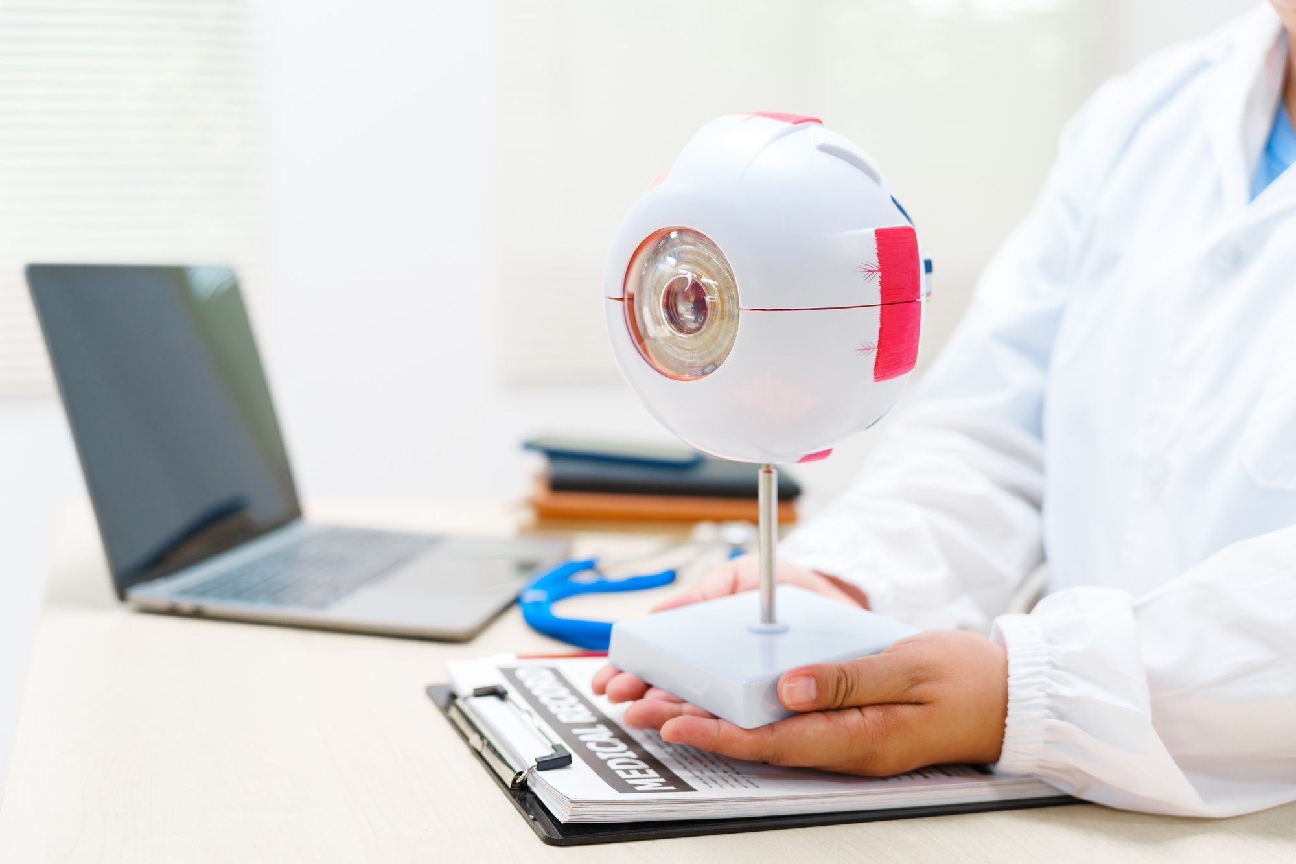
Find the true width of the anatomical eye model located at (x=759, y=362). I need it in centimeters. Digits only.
11.9

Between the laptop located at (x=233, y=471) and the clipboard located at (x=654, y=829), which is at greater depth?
laptop

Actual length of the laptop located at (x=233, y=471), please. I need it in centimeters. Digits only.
34.8

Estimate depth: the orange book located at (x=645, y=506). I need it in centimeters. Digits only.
122.6

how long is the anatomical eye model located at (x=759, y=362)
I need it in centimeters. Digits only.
24.6

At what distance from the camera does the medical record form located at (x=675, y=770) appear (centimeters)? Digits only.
71.7

